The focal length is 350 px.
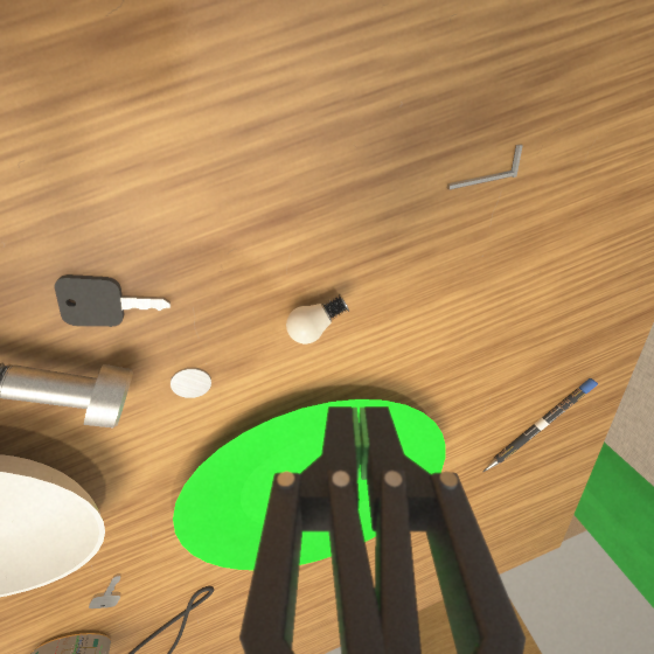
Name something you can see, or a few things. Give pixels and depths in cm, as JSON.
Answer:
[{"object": "coin", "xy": [190, 382], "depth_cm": 20.3}, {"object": "plate", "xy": [248, 468], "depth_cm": 25.4}, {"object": "hex key", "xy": [492, 176], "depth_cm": 18.1}, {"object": "bolt", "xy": [70, 390], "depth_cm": 16.4}, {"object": "pen", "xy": [543, 422], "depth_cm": 33.8}, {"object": "bulb", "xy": [313, 319], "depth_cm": 18.3}]

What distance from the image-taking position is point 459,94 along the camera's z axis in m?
0.157

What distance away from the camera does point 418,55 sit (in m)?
0.145

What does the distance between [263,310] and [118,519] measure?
0.203m

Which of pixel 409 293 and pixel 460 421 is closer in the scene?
pixel 409 293

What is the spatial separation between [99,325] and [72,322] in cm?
1.1

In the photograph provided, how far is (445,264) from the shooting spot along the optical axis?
20.8 cm

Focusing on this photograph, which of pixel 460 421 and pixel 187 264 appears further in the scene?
pixel 460 421

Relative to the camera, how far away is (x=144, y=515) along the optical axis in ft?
0.860

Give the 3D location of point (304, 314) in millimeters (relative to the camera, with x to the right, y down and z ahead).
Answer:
(-12, -6, 183)

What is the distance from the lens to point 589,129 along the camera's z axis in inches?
7.26

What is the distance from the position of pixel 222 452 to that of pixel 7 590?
0.525 feet

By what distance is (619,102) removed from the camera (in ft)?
0.593

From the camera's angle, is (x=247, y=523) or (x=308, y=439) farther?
(x=247, y=523)

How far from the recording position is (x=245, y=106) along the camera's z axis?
139 millimetres

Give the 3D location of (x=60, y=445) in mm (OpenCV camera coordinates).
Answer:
(-158, 70, 206)

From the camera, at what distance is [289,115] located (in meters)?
0.144

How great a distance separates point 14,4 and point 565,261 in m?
0.293
